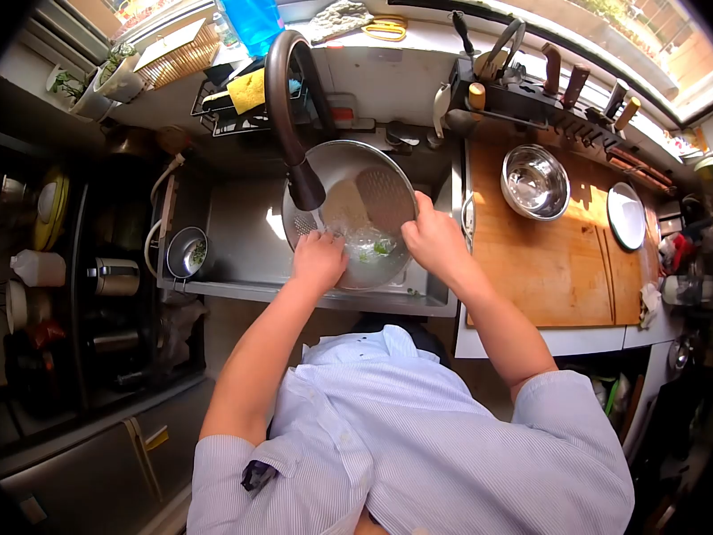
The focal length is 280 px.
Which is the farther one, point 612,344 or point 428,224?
point 612,344

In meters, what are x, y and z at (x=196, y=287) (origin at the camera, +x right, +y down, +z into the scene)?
(-0.417, 0.050, 0.626)

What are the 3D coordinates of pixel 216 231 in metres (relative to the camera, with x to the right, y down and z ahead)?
(-0.475, -0.122, 0.838)

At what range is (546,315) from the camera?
53.3 centimetres

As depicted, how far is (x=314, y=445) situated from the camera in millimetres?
245

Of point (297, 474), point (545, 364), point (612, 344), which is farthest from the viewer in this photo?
point (612, 344)

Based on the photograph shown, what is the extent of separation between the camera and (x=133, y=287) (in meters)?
0.90

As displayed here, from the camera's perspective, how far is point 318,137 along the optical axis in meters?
0.57

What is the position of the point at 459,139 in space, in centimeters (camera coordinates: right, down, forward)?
(24.2, -30.5, 57.1)

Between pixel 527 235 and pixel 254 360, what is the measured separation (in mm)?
587

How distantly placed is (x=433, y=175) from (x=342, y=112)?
0.946ft

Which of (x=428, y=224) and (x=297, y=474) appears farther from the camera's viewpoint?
(x=428, y=224)

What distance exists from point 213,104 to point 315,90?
189mm

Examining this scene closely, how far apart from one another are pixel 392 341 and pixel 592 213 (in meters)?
0.64

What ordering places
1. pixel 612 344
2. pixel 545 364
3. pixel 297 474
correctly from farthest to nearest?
pixel 612 344, pixel 545 364, pixel 297 474

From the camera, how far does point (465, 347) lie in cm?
55.1

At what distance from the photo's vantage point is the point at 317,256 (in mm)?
452

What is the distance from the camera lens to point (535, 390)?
10.12 inches

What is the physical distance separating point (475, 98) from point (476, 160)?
0.21 metres

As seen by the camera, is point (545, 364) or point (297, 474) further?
point (545, 364)

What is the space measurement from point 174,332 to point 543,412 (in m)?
1.48

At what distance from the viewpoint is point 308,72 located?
36.6cm

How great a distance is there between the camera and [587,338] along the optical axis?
528mm
